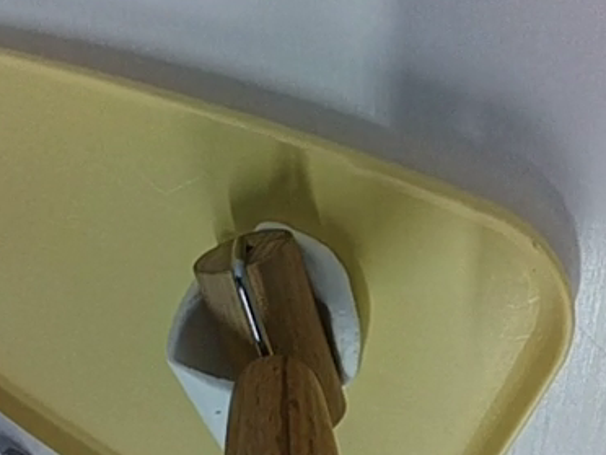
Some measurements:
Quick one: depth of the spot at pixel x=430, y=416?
175 millimetres
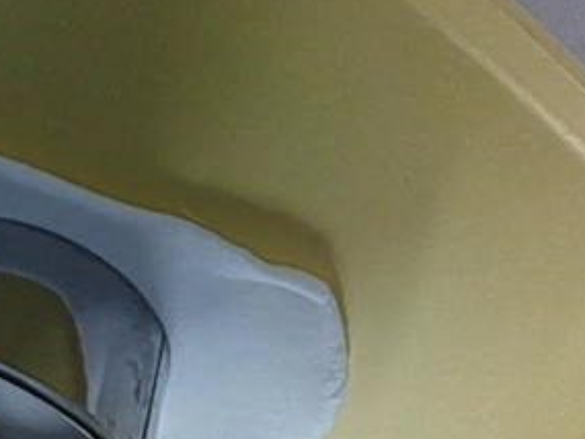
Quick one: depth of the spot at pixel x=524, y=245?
113 millimetres
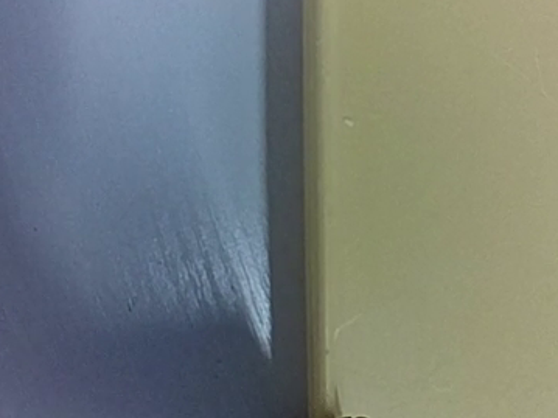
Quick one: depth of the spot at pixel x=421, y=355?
109 millimetres
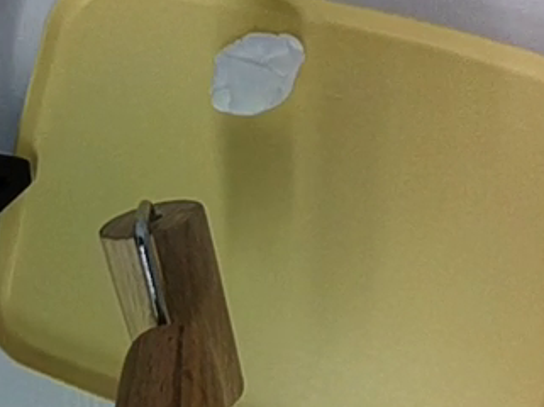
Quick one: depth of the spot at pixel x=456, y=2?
272 millimetres
